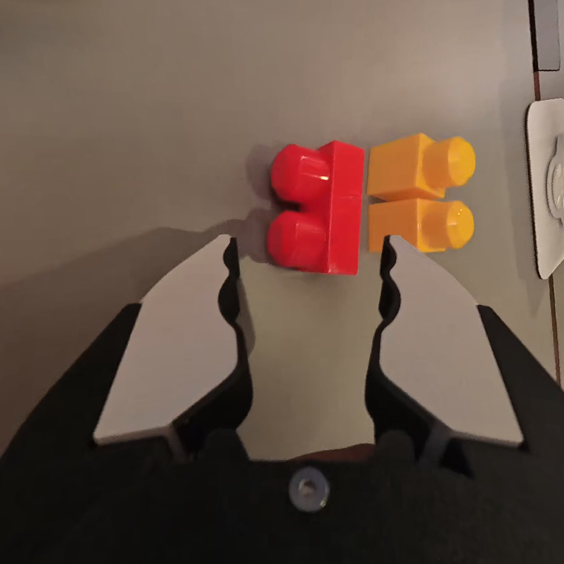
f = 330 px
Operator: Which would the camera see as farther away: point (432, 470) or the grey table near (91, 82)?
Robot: grey table near (91, 82)
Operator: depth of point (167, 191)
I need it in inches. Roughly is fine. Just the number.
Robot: 6
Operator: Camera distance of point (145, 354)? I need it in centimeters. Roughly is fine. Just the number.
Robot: 8
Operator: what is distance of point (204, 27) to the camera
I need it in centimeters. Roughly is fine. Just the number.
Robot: 14
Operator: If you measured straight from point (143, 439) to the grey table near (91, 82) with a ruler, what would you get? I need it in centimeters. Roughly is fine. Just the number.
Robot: 12
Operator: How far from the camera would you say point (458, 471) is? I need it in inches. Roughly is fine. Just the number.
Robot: 2
